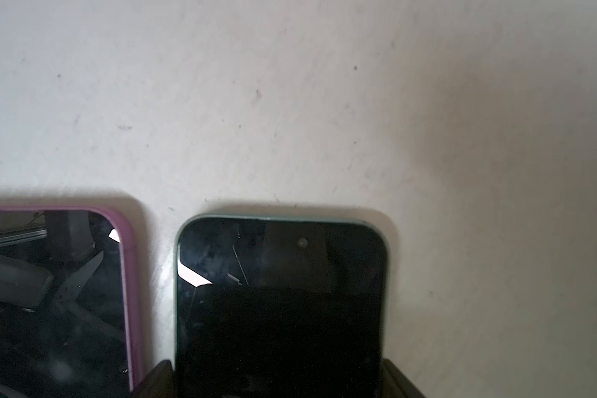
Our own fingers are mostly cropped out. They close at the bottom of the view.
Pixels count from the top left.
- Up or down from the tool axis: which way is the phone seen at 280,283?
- up
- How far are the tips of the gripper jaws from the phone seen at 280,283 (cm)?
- approx. 3.4 centimetres
